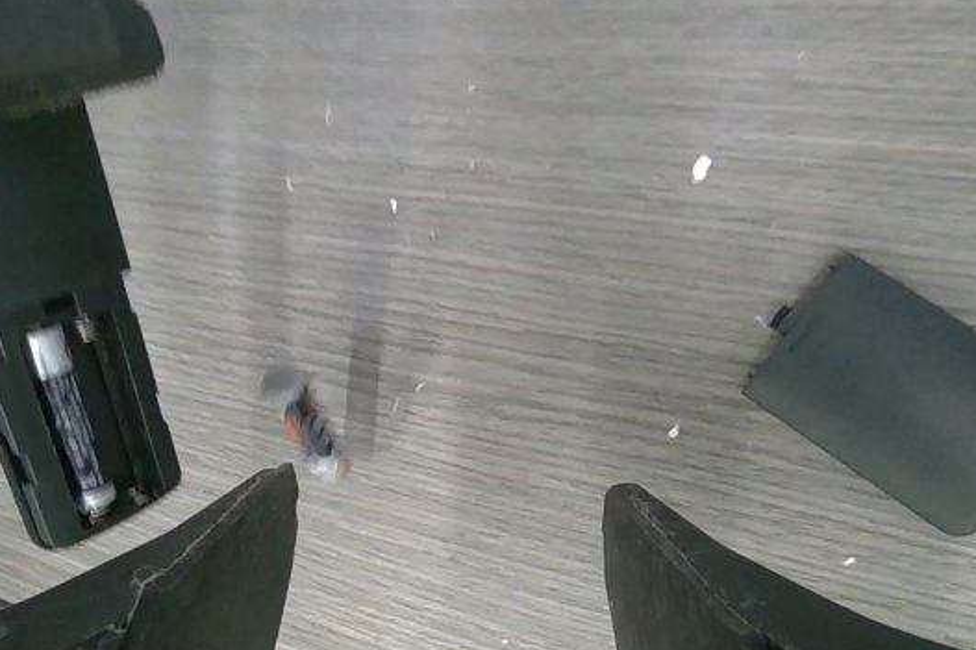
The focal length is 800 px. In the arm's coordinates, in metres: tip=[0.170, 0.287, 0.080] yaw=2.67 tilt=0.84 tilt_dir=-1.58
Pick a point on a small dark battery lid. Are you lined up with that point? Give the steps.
Small dark battery lid: pixel (923, 404)
Going straight down, the gripper lands at: (565, 437)
Offset right in the picture ≈ 0.080 m
Offset up in the picture ≈ 0.015 m
Picture right, in the arm's axes = (cos(yaw), sin(yaw)) = (cos(2.67), sin(2.67)) = (-0.891, 0.454)
Picture up, in the arm's axes = (-sin(yaw), cos(yaw)) = (-0.454, -0.891)
Move = offset right × picture right + offset up × picture up = 0.080 × (-0.891, 0.454) + 0.015 × (-0.454, -0.891) = (-0.078, 0.023) m
Target = tip + move = (0.170, 0.287) + (-0.078, 0.023) = (0.092, 0.310) m
Length of the move = √((-0.078)² + 0.023²) = 0.081 m
Lined up (within 0.02 m)? 0.081 ≥ 0.02, so no
